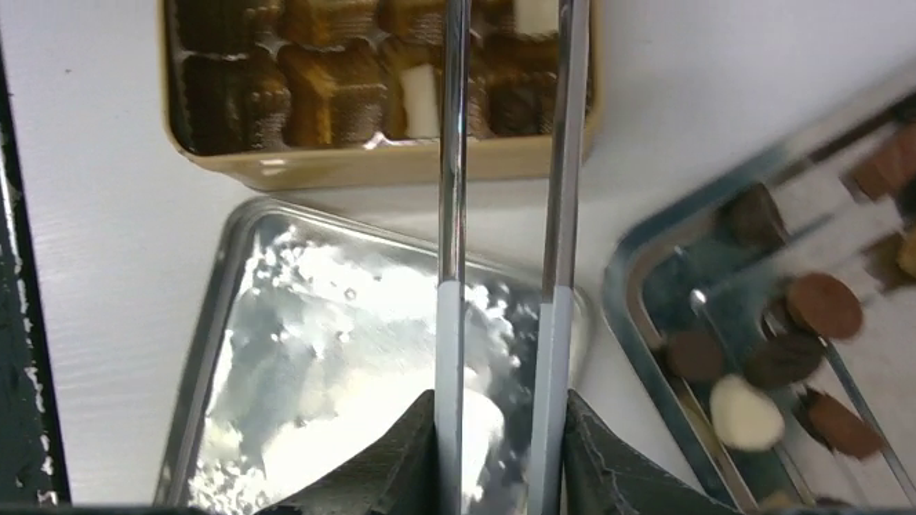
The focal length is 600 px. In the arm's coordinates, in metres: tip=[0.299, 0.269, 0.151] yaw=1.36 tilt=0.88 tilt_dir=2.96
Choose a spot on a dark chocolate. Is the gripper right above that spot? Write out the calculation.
Dark chocolate: at (751, 214)
Spot straight below the gripper: (512, 365)
Offset right in the image ≈ 0.108 m
Offset up in the image ≈ 0.070 m
Image right, in the arm's axes = (cos(yaw), sin(yaw)) = (cos(1.36), sin(1.36)) = (0.209, 0.978)
Image up, in the arm's axes = (-sin(yaw), cos(yaw)) = (-0.978, 0.209)
Move = offset right · image right + offset up · image up = 0.108 · (0.209, 0.978) + 0.070 · (-0.978, 0.209) = (-0.046, 0.120) m
New position = tip + move = (0.299, 0.269) + (-0.046, 0.120) = (0.253, 0.389) m
Length of the move = √((-0.046)² + 0.120²) = 0.129 m
Lined up (within 0.02 m)? 0.129 ≥ 0.02, so no
